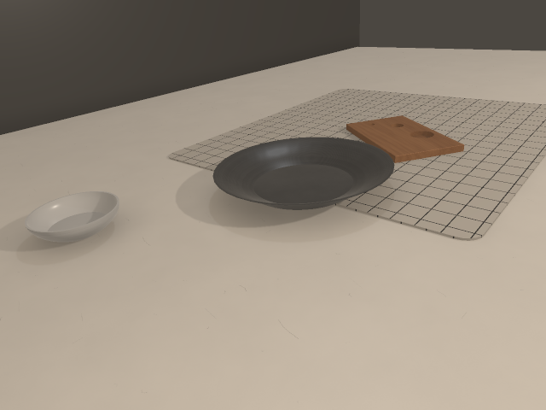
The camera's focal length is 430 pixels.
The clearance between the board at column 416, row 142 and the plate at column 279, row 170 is 3.0 cm.
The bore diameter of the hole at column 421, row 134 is 3.1 cm.
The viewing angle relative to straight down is 64°.
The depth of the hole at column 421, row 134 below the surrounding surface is 0.6 cm.
